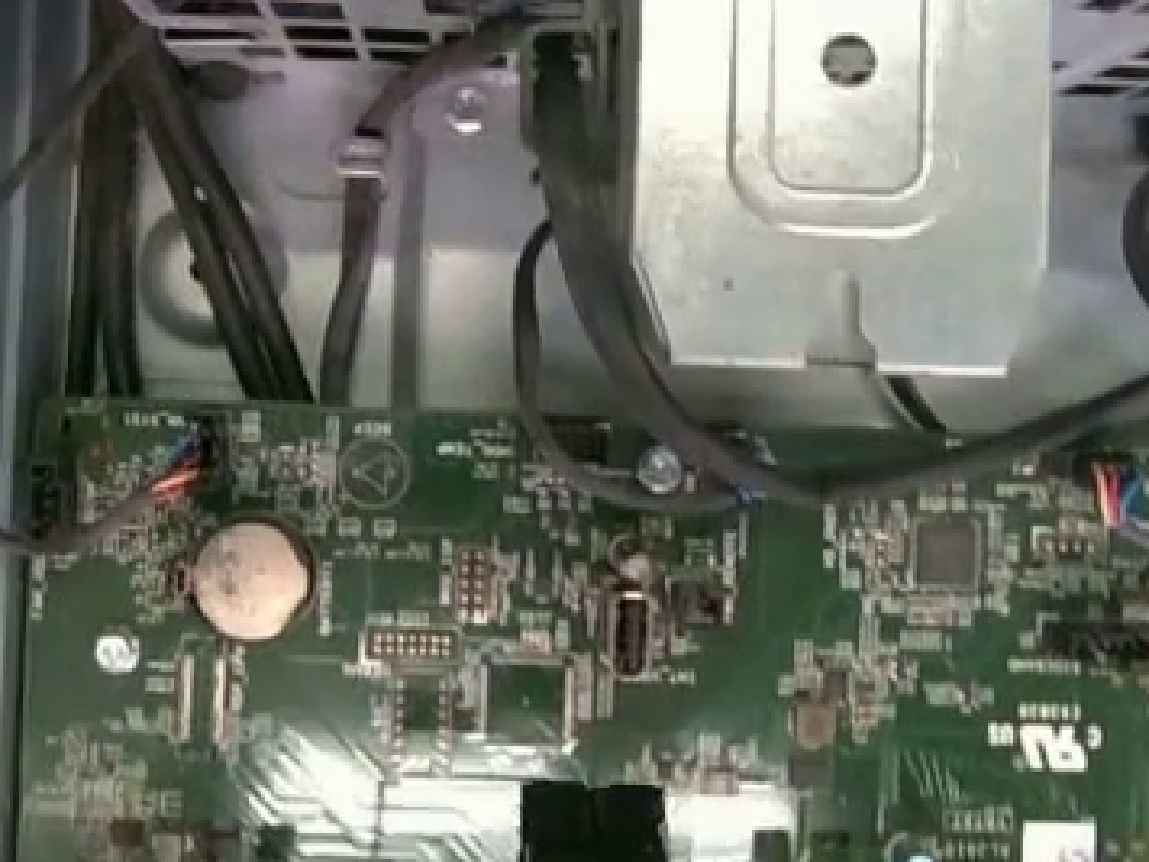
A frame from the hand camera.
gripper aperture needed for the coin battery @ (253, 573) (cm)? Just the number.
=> 2.3
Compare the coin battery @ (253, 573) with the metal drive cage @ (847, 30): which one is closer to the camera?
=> metal drive cage
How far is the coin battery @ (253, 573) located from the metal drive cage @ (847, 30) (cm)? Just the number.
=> 13.3
